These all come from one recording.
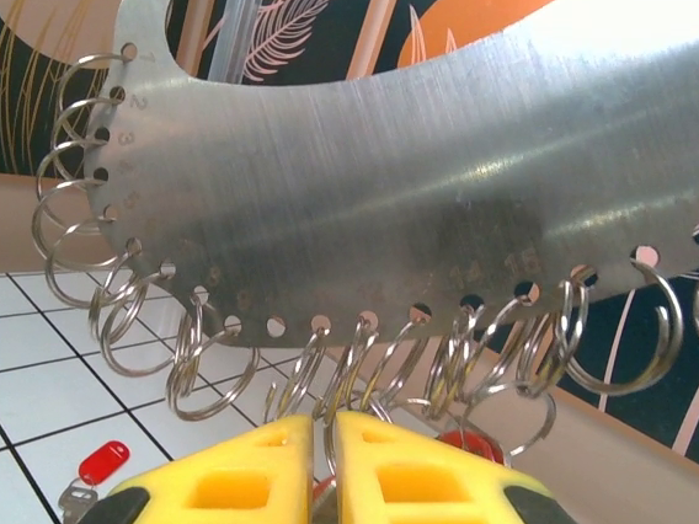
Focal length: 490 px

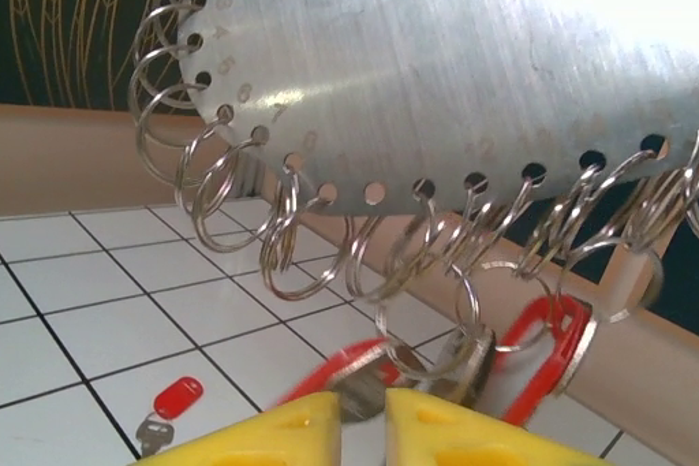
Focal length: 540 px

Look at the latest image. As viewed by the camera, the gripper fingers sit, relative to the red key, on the right.
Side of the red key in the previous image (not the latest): left.
